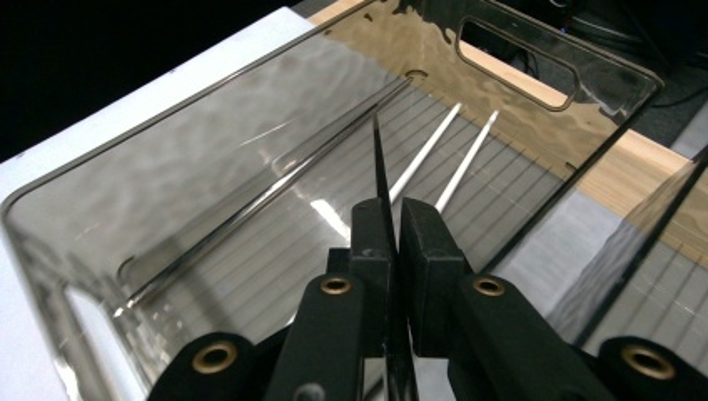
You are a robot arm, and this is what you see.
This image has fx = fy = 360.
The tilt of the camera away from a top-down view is 31 degrees.
